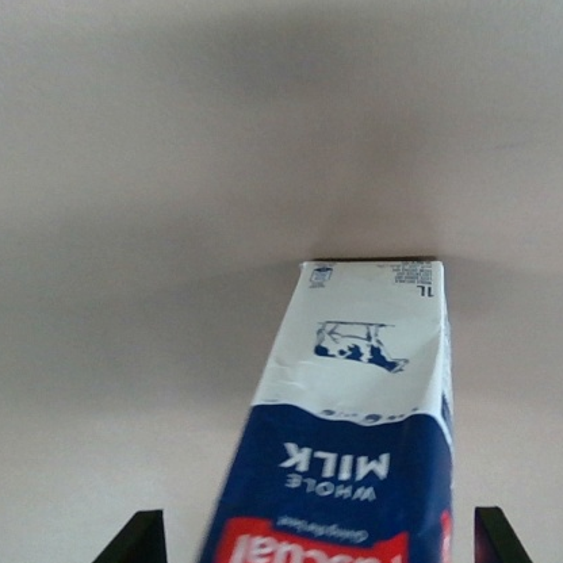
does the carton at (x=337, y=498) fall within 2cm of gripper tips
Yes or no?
Yes.
